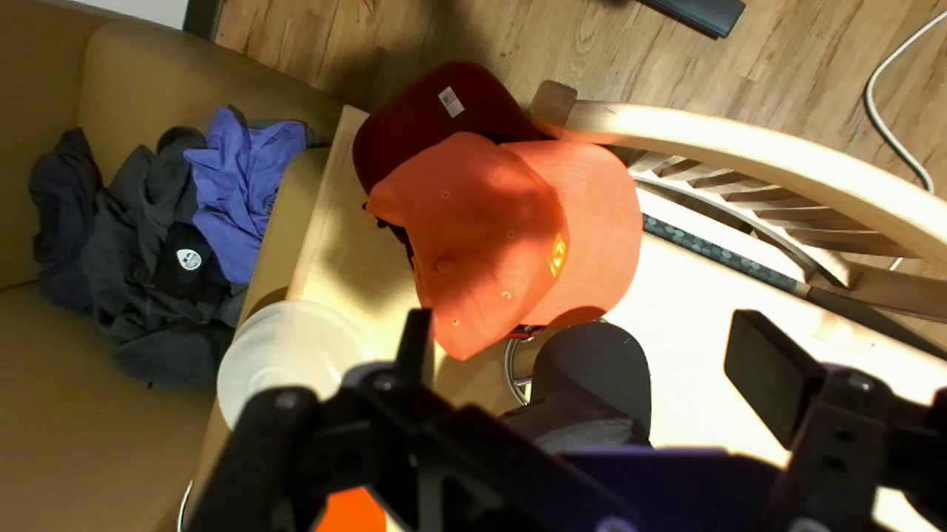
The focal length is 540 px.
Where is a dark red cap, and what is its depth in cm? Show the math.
Pixel: (436, 111)
Opposite edges: (354, 143), (512, 96)
Size in the image = √((512 - 354)² + (143 - 96)²) = 165 px
Actual size ≈ 16.6 cm
Depth = focal length × actual size / size in the image = 540 × 16.6 / 165 = 54.3 cm
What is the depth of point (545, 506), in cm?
7.3
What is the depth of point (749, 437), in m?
0.56
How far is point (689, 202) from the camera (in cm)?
87.6
